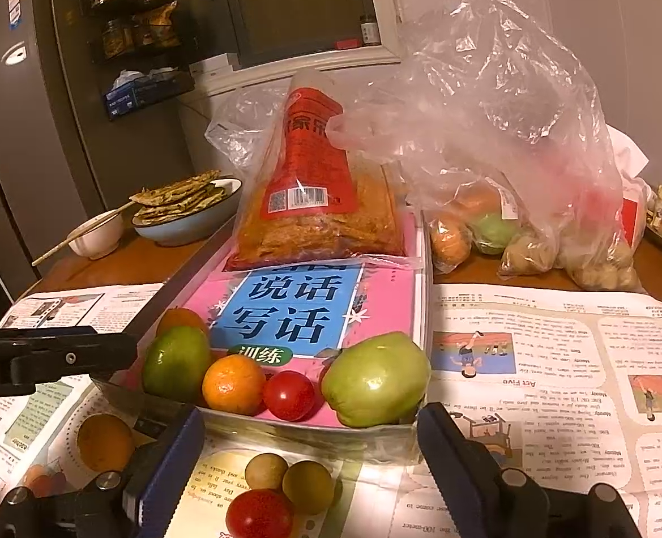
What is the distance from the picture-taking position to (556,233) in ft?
0.847

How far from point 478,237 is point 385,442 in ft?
0.762

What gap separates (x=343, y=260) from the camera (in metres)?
0.321

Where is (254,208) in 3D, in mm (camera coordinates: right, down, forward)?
(-80, -65, 358)

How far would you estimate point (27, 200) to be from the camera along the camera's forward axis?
818mm

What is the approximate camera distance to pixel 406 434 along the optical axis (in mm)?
140

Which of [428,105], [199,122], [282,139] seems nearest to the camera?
[428,105]

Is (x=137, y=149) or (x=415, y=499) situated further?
(x=137, y=149)

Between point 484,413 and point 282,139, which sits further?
point 282,139

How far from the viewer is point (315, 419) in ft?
0.597

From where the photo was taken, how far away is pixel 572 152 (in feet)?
0.674

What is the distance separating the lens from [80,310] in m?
0.362

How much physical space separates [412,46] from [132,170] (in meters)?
1.058

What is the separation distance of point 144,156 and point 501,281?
1.204 metres

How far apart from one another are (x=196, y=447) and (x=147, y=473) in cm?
2.7

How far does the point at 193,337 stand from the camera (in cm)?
19.8

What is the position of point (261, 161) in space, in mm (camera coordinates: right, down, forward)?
(-83, -133, 408)

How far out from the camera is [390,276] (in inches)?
12.08

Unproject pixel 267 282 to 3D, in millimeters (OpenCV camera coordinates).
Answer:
(-60, 12, 325)

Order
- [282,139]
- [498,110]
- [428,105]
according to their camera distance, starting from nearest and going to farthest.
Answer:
1. [498,110]
2. [428,105]
3. [282,139]

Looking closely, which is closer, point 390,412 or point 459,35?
point 390,412

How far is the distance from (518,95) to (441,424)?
0.264 m

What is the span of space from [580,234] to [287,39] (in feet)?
4.395
